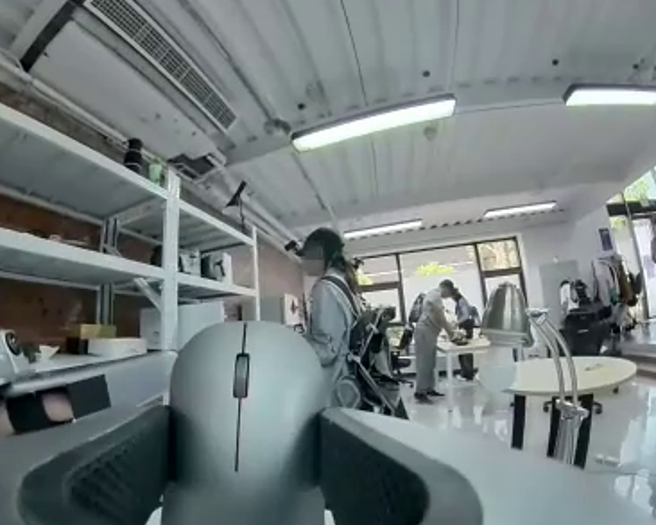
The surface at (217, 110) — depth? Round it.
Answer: 1.6 m.
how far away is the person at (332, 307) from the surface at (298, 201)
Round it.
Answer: 2.8 m.
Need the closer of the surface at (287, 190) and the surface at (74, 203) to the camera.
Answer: The surface at (74, 203).
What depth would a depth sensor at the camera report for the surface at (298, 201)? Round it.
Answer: 3.7 m.
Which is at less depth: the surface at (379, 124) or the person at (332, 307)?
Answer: The person at (332, 307).
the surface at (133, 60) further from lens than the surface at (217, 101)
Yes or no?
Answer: No.
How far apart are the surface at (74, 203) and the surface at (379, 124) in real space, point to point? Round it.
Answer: 2.0 m.
